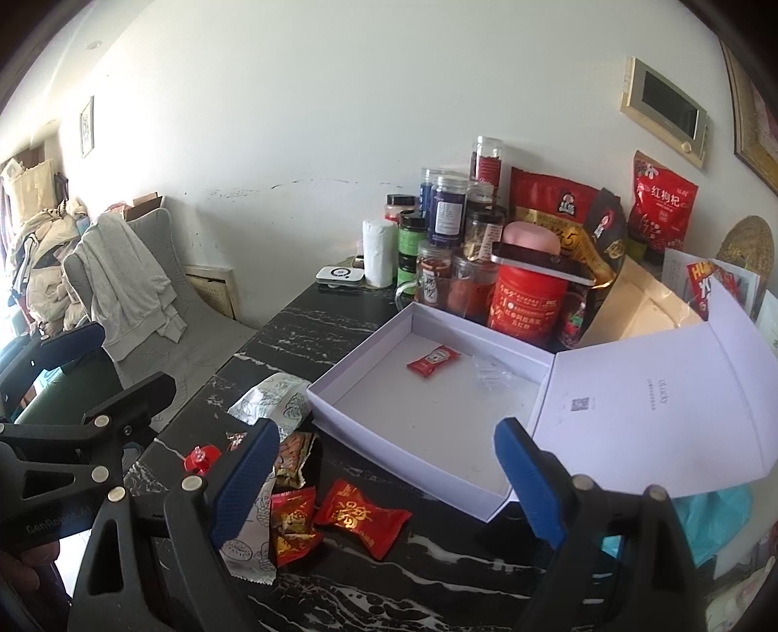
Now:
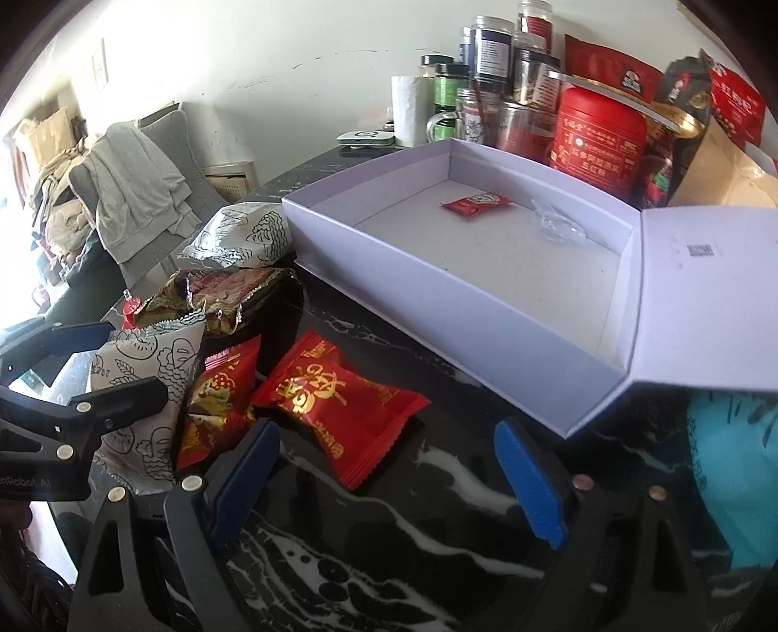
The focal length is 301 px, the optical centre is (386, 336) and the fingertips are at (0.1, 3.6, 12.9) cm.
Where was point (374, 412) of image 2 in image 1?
[385, 522]
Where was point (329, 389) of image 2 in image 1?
[363, 515]
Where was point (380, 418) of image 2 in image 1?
[388, 525]
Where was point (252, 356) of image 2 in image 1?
[312, 499]
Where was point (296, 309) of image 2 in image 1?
[320, 459]
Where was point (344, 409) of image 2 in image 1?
[372, 523]
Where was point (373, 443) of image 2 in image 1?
[387, 537]
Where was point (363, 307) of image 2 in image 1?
[366, 459]
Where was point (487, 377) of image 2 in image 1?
[441, 496]
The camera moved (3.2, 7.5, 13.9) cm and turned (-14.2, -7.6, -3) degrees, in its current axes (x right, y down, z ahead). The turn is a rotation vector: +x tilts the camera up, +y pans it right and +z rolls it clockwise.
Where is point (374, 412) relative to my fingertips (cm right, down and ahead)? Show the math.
Match in image 1: (385, 522)
Lens distortion: large, but it has little effect on this depth
Corrected for the turn = (385, 522) rotated by (14.2, 7.6, 3) degrees = (416, 432)
Parallax in x = 416 - 374 = 42 px
Pixels from centre = 416 - 386 = 30 px
Depth = (focal length × move right - pixels from centre × move ahead) / parallax = (301 × 3.2 - 30 × 13.9) / 42 = (963.2 - 417) / 42 = 546.2 / 42 = 13.0 cm
Right of the camera = (x - centre x) × depth / focal length = (374 - 386) × 13.0 / 301 = -0.5 cm
Down from the camera = (y - centre y) × depth / focal length = (412 - 336) × 13.0 / 301 = 3.3 cm
From the fingertips = (right, down, depth) - fingertips = (-0.5, 3.3, 13.0) - (0.1, 3.6, 12.9) = (-0.6, -0.3, 0.1) cm
Between the fingers? yes
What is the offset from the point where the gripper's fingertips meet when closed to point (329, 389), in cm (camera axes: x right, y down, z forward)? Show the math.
Match in image 1: (363, 515)
Lens distortion: too large to triangulate
Depth ≈ 13.1 cm
Right of the camera = (x - centre x) × depth / focal length = (329 - 386) × 13.1 / 301 = -2.5 cm
Down from the camera = (y - centre y) × depth / focal length = (389 - 336) × 13.1 / 301 = 2.3 cm
From the fingertips = (right, down, depth) - fingertips = (-2.5, 2.3, 13.1) - (0.1, 3.6, 12.9) = (-2.6, -1.3, 0.2) cm
Between the fingers? maybe
